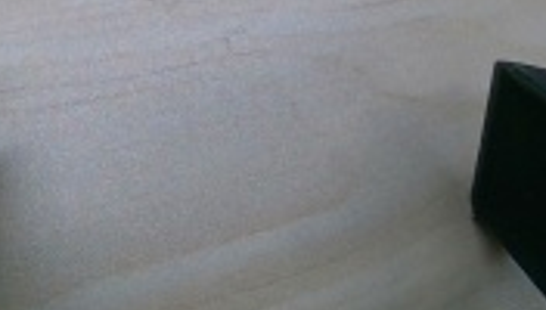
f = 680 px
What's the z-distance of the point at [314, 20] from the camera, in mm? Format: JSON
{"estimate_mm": 120}
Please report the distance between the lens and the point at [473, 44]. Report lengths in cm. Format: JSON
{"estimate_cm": 12.3}
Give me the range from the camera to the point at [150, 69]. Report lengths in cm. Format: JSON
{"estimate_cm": 11.2}
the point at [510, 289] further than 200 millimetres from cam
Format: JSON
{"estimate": false}
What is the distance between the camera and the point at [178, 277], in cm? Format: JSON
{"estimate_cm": 10.1}
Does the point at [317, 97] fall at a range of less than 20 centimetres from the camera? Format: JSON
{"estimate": true}
